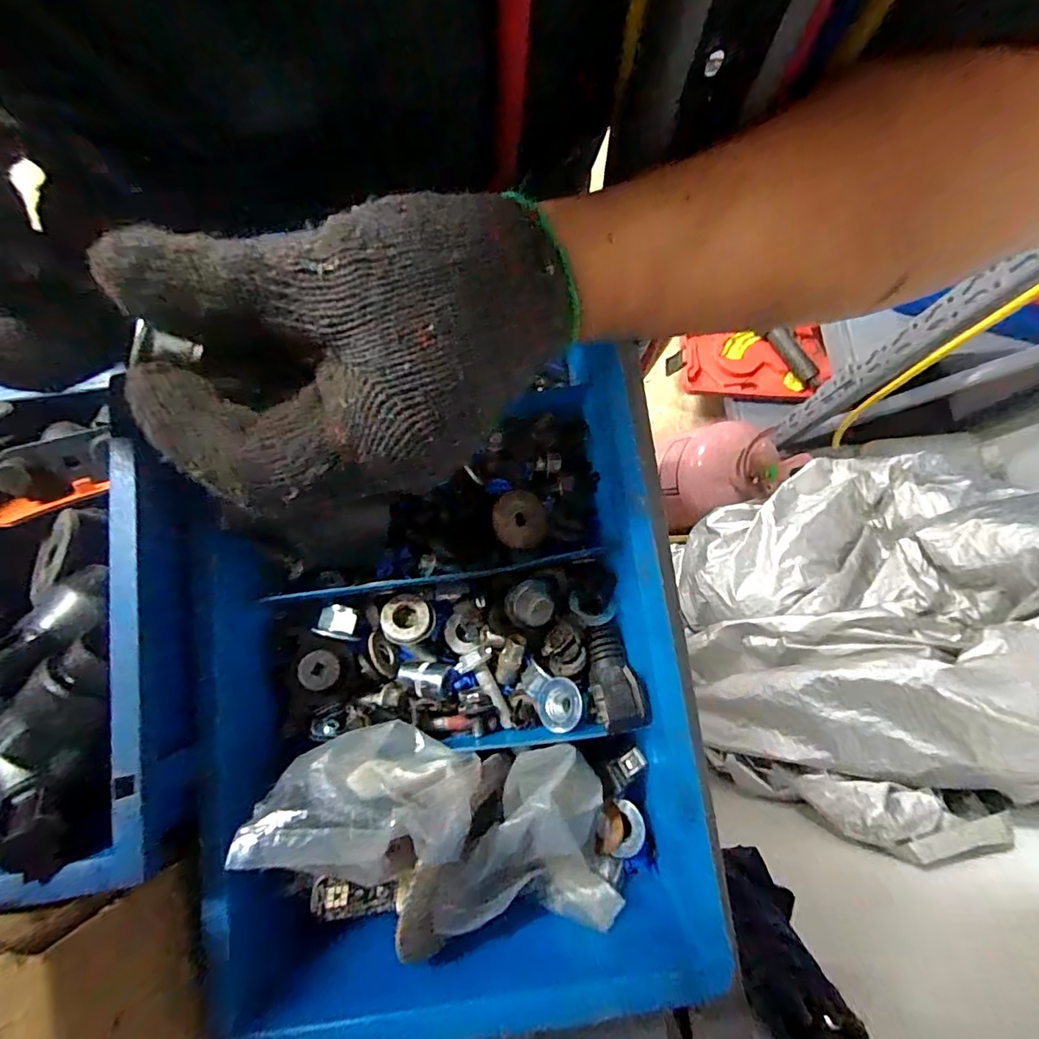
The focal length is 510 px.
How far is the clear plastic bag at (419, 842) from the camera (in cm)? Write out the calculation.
Edge pixels: (228, 870), (605, 805)
Real size ≈ 16.1 cm
Apparent size = √((605 - 228)² + (870 - 805)²) = 383 px
Distance from the camera = focal length · real size / apparent size = 510 · 16.1 / 383 = 21.4 cm
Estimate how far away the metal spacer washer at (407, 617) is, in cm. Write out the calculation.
Edge pixels: (379, 620), (434, 620)
Real size ≈ 2.8 cm
Apparent size = 434 - 379 = 55 px
Distance from the camera = focal length · real size / apparent size = 510 · 2.8 / 55 = 26.0 cm
